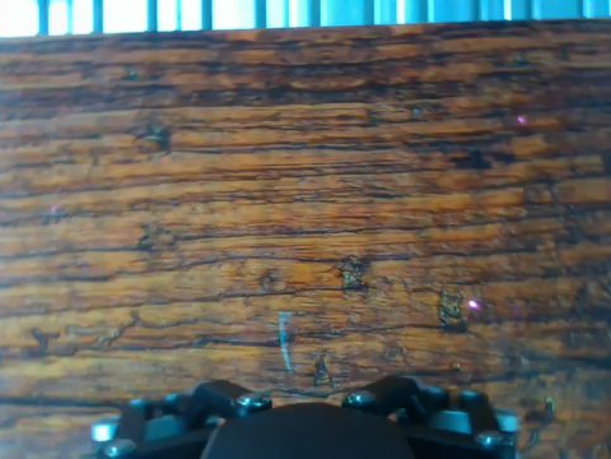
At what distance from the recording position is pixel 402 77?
1.395 ft

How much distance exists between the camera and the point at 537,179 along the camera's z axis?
1.395 feet

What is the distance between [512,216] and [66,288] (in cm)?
33.3

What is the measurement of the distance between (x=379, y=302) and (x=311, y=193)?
96mm

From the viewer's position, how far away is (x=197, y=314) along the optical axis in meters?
0.428

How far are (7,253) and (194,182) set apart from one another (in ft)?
0.477

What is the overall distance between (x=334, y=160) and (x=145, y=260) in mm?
158

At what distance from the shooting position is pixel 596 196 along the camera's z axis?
1.393ft

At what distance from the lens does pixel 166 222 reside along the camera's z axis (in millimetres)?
427

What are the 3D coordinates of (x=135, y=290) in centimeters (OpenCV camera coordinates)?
(-12.5, 4.5, 42.8)

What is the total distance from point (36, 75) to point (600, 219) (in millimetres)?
429

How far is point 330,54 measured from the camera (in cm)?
42.6

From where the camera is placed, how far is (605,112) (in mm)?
424

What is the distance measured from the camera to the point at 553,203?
425 mm

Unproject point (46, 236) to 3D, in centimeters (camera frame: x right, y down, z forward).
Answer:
(-19.0, 0.5, 42.8)

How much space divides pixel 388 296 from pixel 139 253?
0.615 ft

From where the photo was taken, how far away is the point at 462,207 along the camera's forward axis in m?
0.426

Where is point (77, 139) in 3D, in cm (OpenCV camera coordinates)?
(-16.8, -6.6, 42.7)
